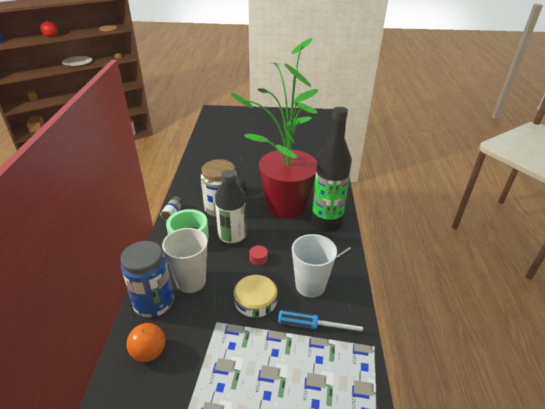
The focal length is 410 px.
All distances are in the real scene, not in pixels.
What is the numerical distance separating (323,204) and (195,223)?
311 millimetres

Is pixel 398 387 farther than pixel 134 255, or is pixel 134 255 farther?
pixel 398 387

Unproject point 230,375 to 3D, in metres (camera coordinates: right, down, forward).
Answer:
(-0.071, 0.292, 0.700)

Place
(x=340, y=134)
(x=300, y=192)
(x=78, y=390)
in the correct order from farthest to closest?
(x=78, y=390) > (x=300, y=192) > (x=340, y=134)

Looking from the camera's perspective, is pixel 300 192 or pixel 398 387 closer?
pixel 300 192

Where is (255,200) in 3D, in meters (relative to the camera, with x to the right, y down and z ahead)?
(-0.046, -0.010, 1.089)

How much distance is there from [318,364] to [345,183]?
39.2 centimetres

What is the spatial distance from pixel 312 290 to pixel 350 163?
0.286 meters

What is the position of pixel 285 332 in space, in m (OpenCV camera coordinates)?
(0.025, 0.240, 0.770)

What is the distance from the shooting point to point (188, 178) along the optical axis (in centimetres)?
116.7

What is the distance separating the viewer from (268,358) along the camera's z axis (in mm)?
727

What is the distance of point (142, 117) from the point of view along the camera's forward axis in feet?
8.951

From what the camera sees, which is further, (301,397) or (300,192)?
(300,192)

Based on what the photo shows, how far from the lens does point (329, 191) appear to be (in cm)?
92.1

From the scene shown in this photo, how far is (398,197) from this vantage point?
219.8cm

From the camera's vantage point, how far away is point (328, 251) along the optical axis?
0.825 meters

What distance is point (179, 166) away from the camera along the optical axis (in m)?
1.214

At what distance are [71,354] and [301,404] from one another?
866 millimetres

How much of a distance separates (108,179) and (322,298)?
0.950 meters

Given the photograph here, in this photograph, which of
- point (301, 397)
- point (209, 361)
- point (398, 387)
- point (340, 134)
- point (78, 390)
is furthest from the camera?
point (398, 387)

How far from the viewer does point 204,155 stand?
1268 mm

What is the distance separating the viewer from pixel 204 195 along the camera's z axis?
1004 mm

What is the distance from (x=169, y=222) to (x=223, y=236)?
0.129 m
